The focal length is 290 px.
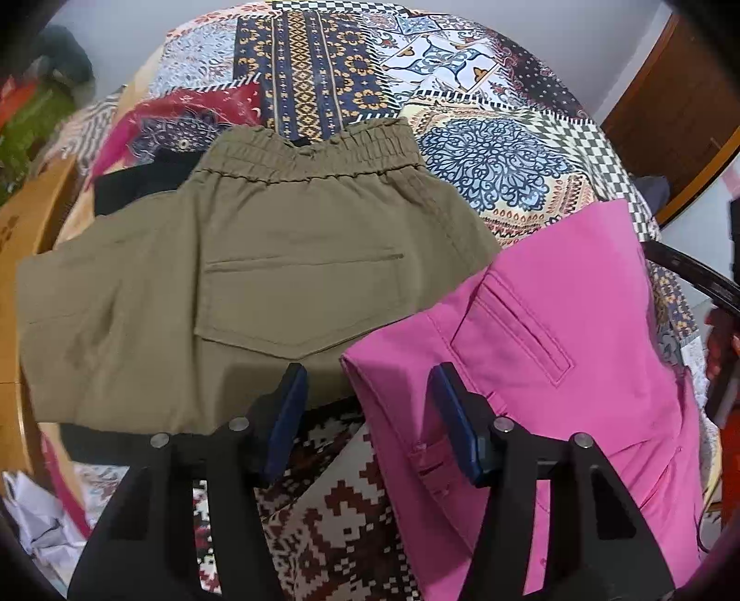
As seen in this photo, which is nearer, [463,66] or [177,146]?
[177,146]

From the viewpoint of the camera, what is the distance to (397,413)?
100mm

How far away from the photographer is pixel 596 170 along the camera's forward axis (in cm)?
19.8

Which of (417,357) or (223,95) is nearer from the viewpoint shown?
(417,357)

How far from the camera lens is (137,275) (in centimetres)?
13.2

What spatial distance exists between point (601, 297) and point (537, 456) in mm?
84

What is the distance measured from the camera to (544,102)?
284mm

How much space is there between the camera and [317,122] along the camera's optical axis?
0.864 feet

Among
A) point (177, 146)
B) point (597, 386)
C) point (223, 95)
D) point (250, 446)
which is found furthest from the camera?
point (223, 95)

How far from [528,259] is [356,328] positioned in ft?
0.277

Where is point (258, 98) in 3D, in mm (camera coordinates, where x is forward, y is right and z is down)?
(240, -125, -222)

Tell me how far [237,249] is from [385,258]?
0.086 m

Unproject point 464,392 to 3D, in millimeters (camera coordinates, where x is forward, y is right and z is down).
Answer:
(86, 30, 31)

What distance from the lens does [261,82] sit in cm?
24.0

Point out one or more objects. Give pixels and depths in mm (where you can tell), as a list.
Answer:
- patchwork bedspread [499, 152]: 188 mm
- wooden door [670, 115]
- black garment [138, 180]

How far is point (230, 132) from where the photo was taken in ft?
0.552

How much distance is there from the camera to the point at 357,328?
5.25 inches

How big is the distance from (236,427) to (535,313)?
0.115 m
